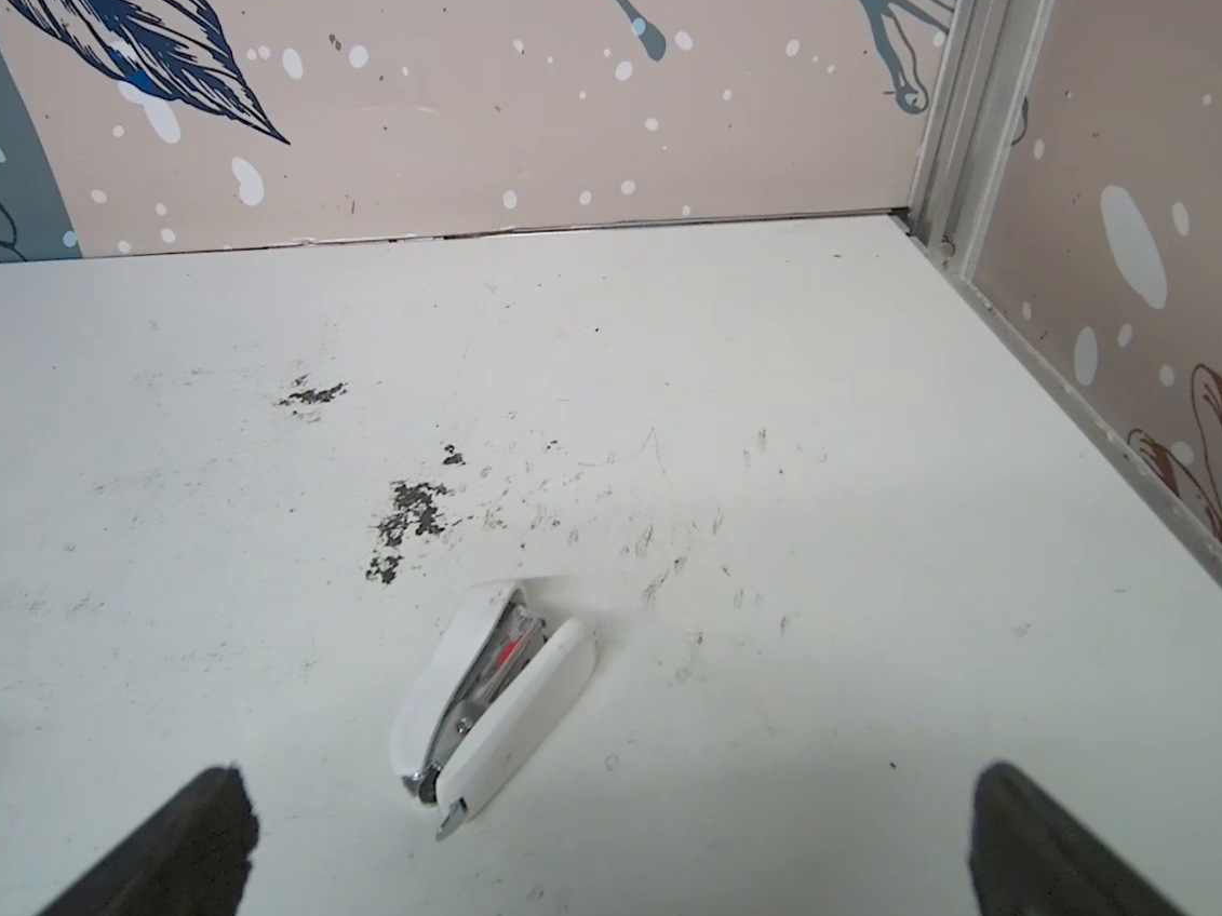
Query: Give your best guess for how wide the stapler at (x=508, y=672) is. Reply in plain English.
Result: I'd estimate 0.037 m.
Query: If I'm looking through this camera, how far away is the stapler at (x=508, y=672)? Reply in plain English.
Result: 0.203 m or so.
